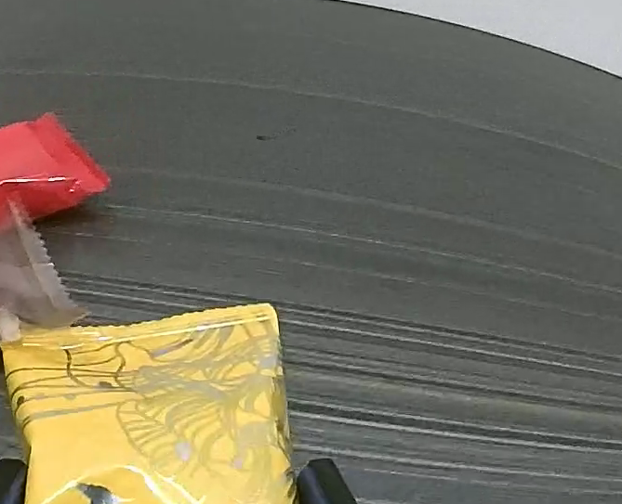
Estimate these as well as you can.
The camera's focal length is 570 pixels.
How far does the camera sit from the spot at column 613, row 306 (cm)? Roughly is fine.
20

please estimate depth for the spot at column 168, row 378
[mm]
113

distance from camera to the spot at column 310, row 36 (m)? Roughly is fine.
0.32

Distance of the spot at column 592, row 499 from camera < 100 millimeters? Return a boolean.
False

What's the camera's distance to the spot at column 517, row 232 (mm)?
215

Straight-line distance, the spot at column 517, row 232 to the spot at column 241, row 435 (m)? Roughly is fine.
0.15

